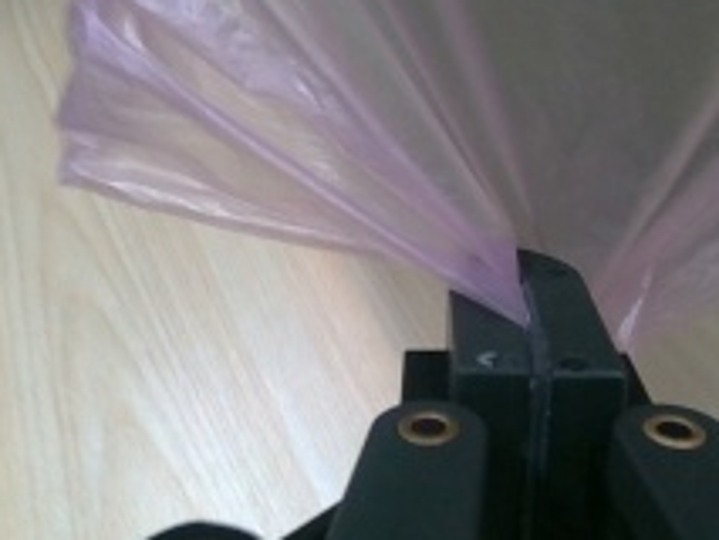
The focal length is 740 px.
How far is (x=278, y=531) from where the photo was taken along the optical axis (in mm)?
163

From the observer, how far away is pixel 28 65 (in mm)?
273

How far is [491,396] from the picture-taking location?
7.9cm

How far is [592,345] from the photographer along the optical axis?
8.0cm

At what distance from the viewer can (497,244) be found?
120mm

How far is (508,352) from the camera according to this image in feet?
0.27

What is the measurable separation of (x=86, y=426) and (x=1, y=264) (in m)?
0.07

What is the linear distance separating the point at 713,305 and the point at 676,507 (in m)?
0.11

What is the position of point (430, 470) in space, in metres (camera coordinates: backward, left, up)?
(-0.066, -0.007, -0.018)

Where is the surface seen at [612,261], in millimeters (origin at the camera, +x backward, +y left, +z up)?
(-122, -44, 1)

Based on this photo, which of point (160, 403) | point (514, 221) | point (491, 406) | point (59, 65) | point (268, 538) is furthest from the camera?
point (59, 65)

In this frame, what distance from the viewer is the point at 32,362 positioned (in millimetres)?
204

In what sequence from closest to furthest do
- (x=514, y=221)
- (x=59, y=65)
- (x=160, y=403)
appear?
(x=514, y=221) → (x=160, y=403) → (x=59, y=65)

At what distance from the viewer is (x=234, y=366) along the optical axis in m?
0.19

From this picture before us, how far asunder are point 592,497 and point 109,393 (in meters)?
0.14

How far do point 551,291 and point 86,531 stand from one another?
13.2 centimetres

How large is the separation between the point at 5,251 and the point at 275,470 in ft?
0.38

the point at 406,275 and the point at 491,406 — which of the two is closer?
the point at 491,406

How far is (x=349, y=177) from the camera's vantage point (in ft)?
0.47

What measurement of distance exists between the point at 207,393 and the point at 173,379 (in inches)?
0.42

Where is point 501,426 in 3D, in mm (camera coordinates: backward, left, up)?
(-79, -15, -17)

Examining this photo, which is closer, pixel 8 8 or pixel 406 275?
pixel 406 275

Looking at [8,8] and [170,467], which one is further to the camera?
[8,8]
